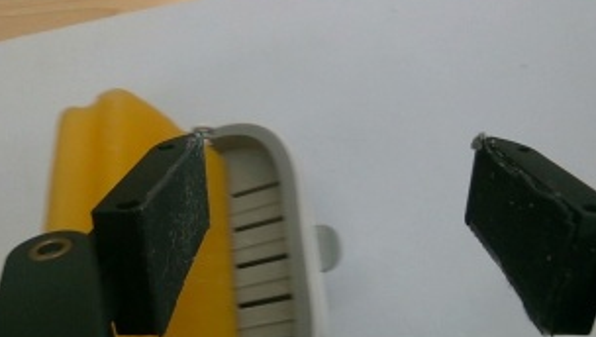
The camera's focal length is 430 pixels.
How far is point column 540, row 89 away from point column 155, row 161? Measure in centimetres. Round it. 28 centimeters
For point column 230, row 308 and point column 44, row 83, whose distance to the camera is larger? Point column 44, row 83
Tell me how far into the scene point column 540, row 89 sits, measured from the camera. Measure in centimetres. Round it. 28 centimeters
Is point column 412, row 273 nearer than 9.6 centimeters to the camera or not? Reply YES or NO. NO
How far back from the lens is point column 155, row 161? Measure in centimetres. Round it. 9 centimeters
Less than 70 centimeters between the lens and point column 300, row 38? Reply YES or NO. YES
